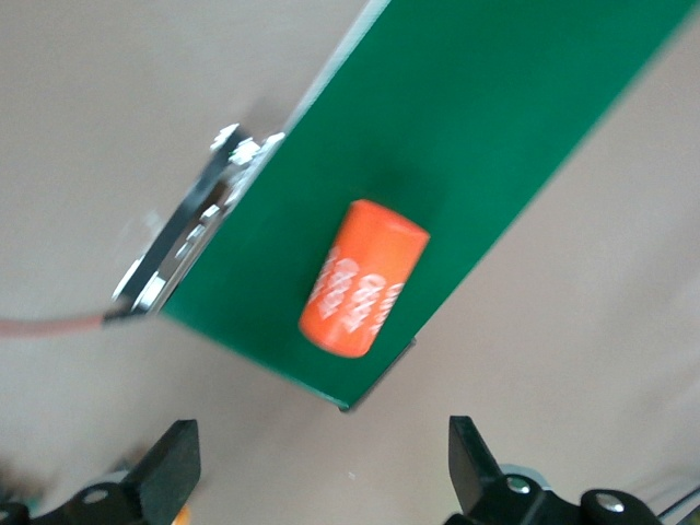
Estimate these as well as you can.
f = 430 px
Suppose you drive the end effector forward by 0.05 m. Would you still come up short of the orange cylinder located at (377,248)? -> yep
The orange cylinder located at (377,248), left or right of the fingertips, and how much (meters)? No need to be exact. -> right by 0.02 m
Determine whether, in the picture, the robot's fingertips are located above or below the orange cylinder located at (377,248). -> below
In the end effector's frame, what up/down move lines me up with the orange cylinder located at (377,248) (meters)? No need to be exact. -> up by 0.07 m
